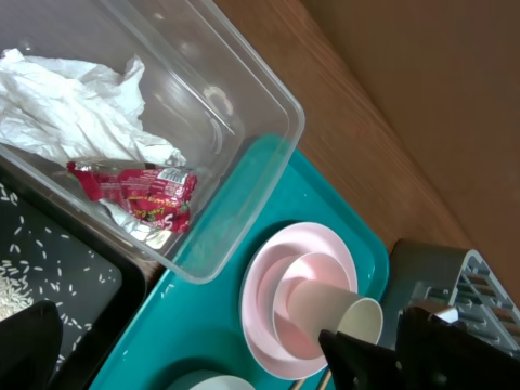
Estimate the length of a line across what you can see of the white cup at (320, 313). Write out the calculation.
Actual span ≈ 10.7 cm
Opposite edges: (287, 303), (380, 331)
Span in the image = √((380 - 287)² + (331 - 303)²) = 97 px
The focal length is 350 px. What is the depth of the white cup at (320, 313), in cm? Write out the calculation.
Depth = focal length · actual span / span in the image = 350 · 10.7 / 97 = 38.6 cm
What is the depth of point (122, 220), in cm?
31.1
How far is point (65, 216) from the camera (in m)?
0.304
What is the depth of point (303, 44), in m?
0.469
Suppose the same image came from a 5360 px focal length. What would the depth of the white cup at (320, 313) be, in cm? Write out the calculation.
Depth = focal length · actual span / span in the image = 5360 · 10.7 / 97 = 591.3 cm
